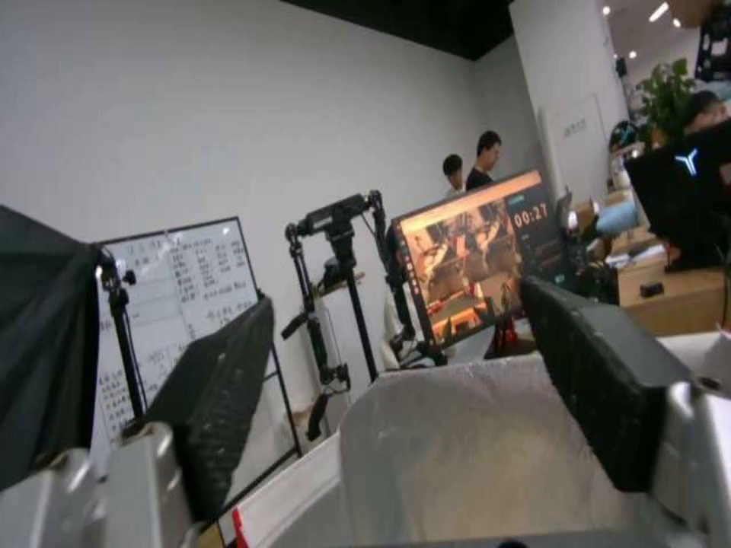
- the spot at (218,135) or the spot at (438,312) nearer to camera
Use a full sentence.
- Checking the spot at (218,135) against the spot at (438,312), the one with less depth is the spot at (438,312).
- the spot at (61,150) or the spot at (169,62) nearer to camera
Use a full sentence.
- Checking the spot at (61,150) against the spot at (169,62), the one with less depth is the spot at (61,150).
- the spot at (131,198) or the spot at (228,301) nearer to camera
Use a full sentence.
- Checking the spot at (131,198) against the spot at (228,301), the one with less depth is the spot at (131,198).
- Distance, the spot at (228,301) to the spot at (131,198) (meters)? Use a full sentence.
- The segment joining the spot at (228,301) and the spot at (131,198) has a length of 0.73m.
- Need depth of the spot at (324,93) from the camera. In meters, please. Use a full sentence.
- In camera coordinates, the spot at (324,93) has a depth of 3.42m.
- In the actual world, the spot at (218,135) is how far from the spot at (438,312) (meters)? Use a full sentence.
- The 3D distance between the spot at (218,135) and the spot at (438,312) comes to 2.06m.
